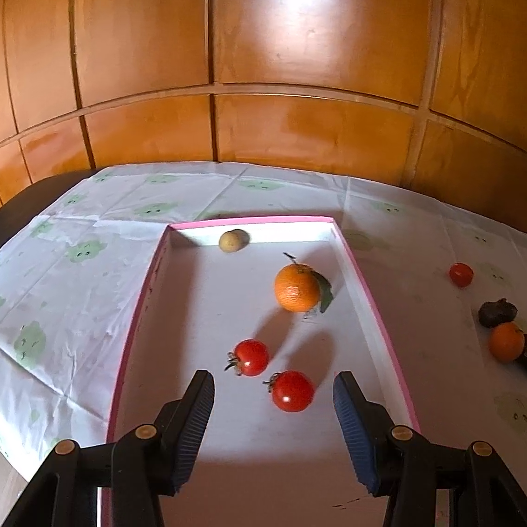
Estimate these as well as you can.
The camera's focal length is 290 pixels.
After turning the picture upside down, would the orange at [505, 339] end up nearer the bottom edge than the small yellowish-brown fruit at [234, 240]?
Answer:
No.
If a sideways scanning beam hits the orange at [505, 339] after the small yellowish-brown fruit at [234, 240], is it travelling toward the left or right?
Answer:
Right.
Is it true or false that the orange at [505, 339] lies on the side of the small yellowish-brown fruit at [234, 240] opposite the right?
Answer:
False.
Discarding the one that sits lower in the picture, which of the orange at [505, 339] or the small yellowish-brown fruit at [234, 240] is kept?
Answer:
The small yellowish-brown fruit.
